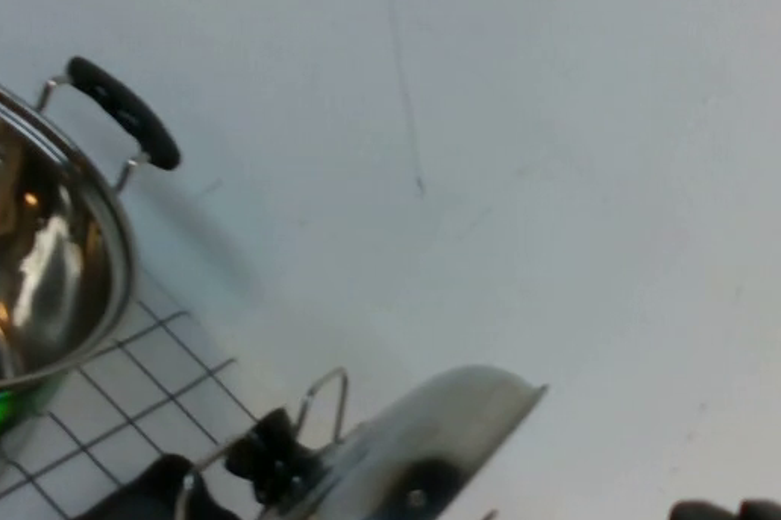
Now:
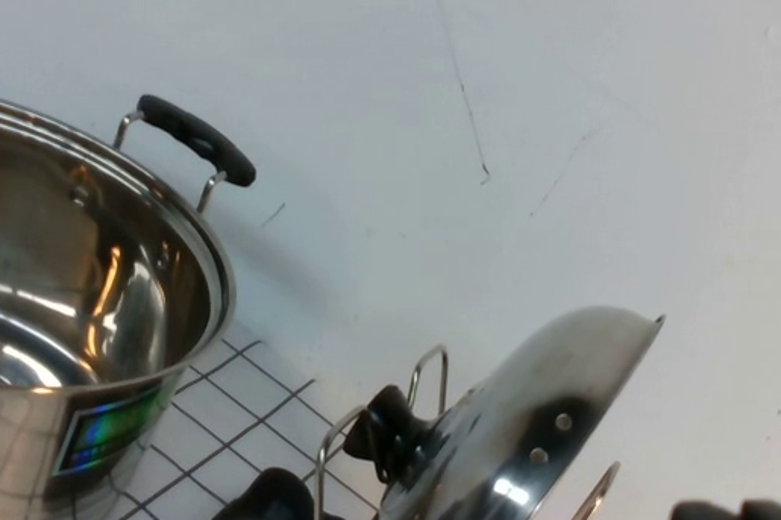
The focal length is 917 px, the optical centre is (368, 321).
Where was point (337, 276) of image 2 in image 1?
[267, 259]
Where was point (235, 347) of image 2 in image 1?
[157, 317]
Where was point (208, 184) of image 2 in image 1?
[128, 164]
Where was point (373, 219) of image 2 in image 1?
[308, 207]
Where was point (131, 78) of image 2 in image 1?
[77, 27]
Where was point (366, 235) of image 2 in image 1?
[299, 222]
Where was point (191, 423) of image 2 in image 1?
[97, 393]
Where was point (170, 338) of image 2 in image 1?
[76, 316]
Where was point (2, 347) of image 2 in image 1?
out of view
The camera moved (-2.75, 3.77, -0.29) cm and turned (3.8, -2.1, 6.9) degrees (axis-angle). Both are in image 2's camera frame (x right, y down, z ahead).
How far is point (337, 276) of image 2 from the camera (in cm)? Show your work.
Same point in image 1: (267, 259)
Lens distortion: small
Corrected for the turn = (267, 259) rotated by (-3.8, 2.1, -6.9) degrees = (298, 330)
Shift in y = 330 - 276 = 54 px
Pixels from centre = 330 - 321 = 9 px
Depth = (focal length × move down - pixels from centre × move ahead) / shift = (917 × 3.77 - 9 × (-0.29)) / 54 = (3457.09 - (-2.61)) / 54 = 3459.7 / 54 = 64.1 cm
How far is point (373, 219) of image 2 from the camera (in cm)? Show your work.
Same point in image 1: (308, 207)
Lens distortion: small
Corrected for the turn = (308, 207) rotated by (-3.8, 2.1, -6.9) degrees = (332, 274)
Shift in y = 274 - 219 = 55 px
Pixels from centre = 274 - 321 = -47 px
Depth = (focal length × move down - pixels from centre × move ahead) / shift = (917 × 3.77 - (-47) × (-0.29)) / 55 = (3457.09 - 13.63) / 55 = 3443.46 / 55 = 62.6 cm
